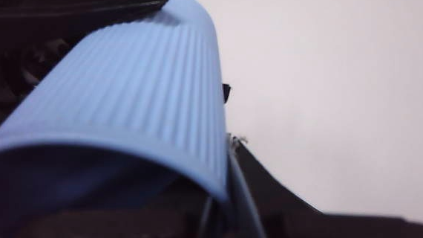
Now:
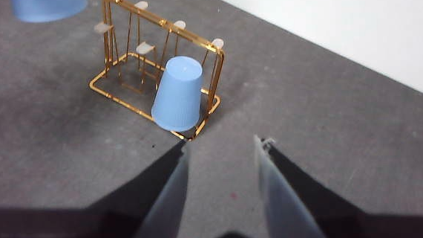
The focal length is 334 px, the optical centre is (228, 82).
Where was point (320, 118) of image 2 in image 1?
out of view
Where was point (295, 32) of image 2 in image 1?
[301, 192]
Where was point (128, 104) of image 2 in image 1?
out of view
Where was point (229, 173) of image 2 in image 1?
out of view
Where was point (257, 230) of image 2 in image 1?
out of view
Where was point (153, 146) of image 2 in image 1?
out of view
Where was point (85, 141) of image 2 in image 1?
out of view
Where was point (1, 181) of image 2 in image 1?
out of view
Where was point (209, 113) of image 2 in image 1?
out of view
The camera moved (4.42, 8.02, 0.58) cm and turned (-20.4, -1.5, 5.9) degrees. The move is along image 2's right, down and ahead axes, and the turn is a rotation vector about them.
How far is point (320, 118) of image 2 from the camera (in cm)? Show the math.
Match in image 1: out of view, so can't triangulate
Depth ≈ 70.4 cm
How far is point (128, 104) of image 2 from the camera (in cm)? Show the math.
Match in image 1: out of view, so can't triangulate
Depth ≈ 61.6 cm
